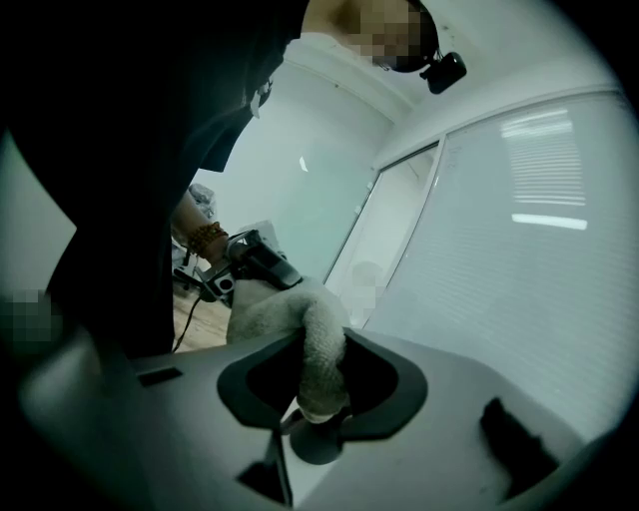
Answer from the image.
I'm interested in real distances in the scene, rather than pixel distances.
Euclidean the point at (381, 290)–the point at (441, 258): 0.37 m
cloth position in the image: (318, 349)
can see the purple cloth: no
